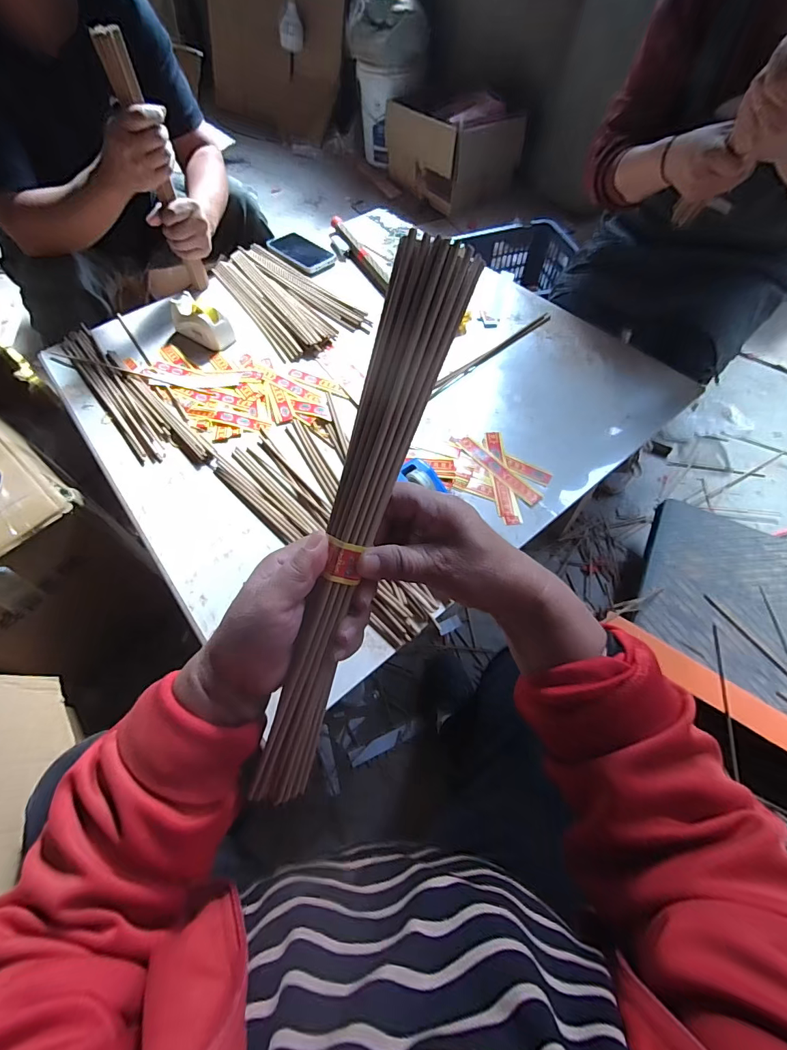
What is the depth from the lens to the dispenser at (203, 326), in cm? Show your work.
Opposite edges: (171, 302), (231, 346)
Actual size across the view ≈ 13.0 cm
Apparent size = sqrt((231 - 171)^2 + (346 - 302)^2) = 74 px
Focal length ≈ 430 px
Distance = focal length * actual size / apparent size = 430 * 13.0 / 74 = 75.5 cm
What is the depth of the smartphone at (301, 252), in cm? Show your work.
Opposite edges: (271, 239), (331, 268)
Actual size across the view ≈ 14.0 cm
Apparent size = sqrt((331 - 271)^2 + (268 - 239)^2) = 67 px
Distance = focal length * actual size / apparent size = 430 * 14.0 / 67 = 89.9 cm
